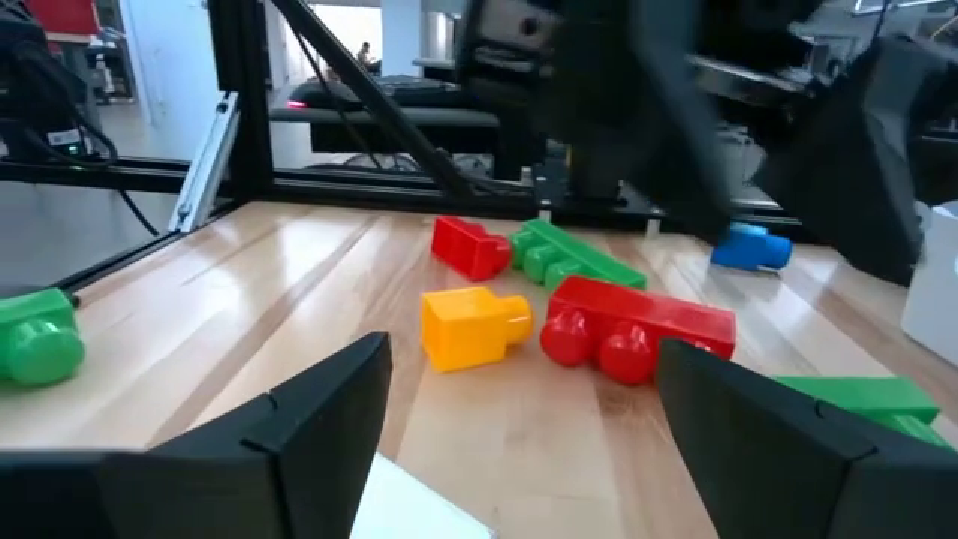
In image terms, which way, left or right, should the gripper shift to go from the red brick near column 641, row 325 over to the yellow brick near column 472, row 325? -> left
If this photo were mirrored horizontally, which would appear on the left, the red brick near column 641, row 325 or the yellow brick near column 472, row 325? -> the red brick
